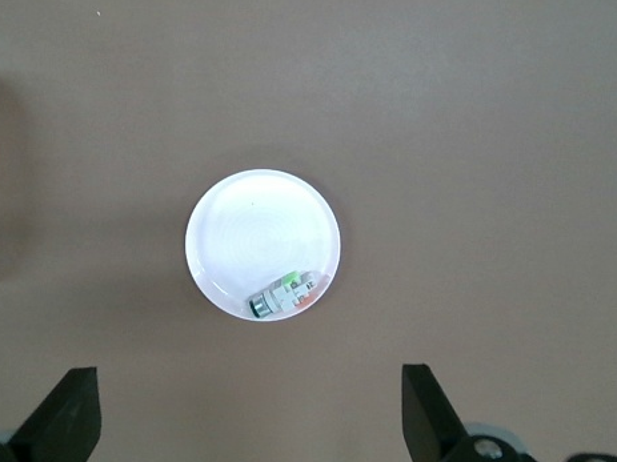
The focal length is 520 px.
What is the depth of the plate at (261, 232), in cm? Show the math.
True size ≈ 18.4 cm
Edges: (194, 210), (331, 279)
Size in pixels = √((331 - 194)² + (279 - 210)²) = 153 px
Depth = focal length × true size / size in pixels = 520 × 18.4 / 153 = 62.5 cm
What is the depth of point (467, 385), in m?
0.648
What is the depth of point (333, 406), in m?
0.654
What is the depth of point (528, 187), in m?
0.618
